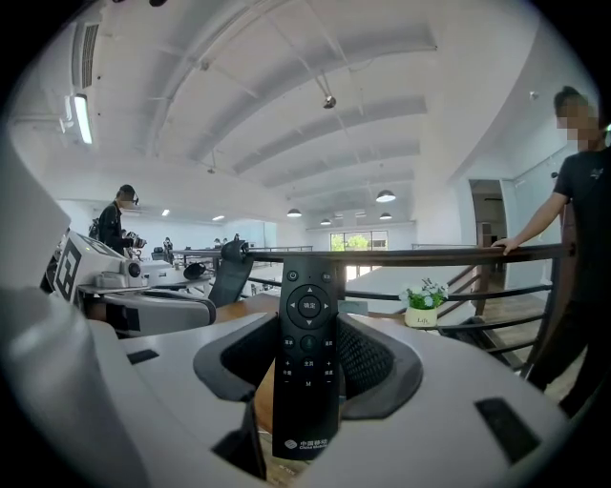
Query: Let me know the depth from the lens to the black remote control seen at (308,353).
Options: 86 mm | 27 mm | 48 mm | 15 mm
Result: 86 mm
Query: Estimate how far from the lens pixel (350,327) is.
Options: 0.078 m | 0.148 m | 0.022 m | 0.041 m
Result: 0.078 m
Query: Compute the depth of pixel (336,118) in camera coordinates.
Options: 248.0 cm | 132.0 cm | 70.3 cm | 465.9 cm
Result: 248.0 cm
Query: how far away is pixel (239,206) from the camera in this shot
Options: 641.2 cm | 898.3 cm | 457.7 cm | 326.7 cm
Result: 457.7 cm
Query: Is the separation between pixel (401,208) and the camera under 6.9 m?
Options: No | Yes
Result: Yes
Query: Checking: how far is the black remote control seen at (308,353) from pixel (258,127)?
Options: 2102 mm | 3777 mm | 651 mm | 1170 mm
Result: 3777 mm
